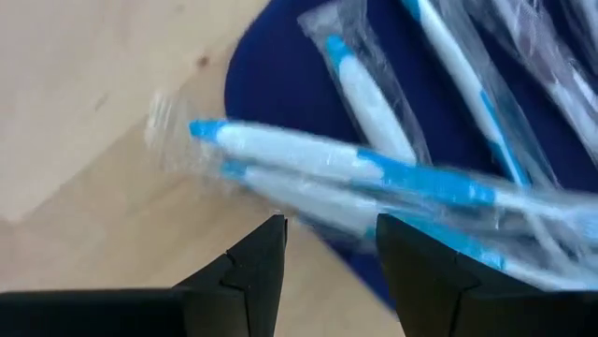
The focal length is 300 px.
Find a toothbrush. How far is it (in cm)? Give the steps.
Pixel: (372, 110)
Opposite edges: (331, 36), (399, 159)
Size in pixels = √((399 − 331)² + (159 − 36)²) = 141 px
Real size ≈ 5.5 cm
Depth = focal length × real size ÷ size in pixels = 300 × 5.5 ÷ 141 = 11.7 cm
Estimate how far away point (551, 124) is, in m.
0.13
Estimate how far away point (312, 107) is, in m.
0.12
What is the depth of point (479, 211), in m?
0.12
